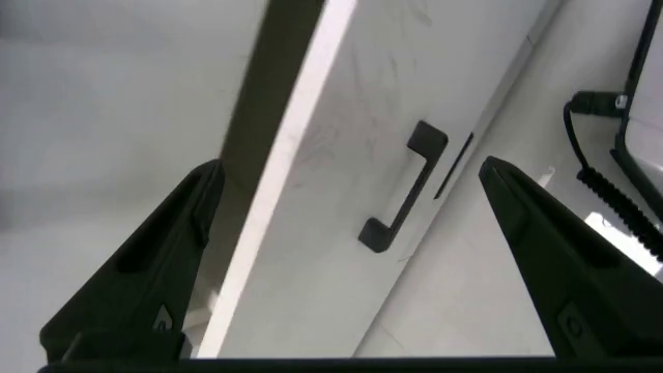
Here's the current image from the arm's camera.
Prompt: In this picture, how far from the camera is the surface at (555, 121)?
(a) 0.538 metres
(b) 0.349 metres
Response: a

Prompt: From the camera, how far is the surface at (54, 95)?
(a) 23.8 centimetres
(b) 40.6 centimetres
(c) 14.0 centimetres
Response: c

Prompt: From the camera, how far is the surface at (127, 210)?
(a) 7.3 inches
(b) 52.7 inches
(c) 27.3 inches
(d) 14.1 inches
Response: a

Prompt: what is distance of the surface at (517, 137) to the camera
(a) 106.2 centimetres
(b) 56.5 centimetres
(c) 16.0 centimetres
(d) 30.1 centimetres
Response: b

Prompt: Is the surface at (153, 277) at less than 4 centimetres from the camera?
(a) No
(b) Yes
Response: a

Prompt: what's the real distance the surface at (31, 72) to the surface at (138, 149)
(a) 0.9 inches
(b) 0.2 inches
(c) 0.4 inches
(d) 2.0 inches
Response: d

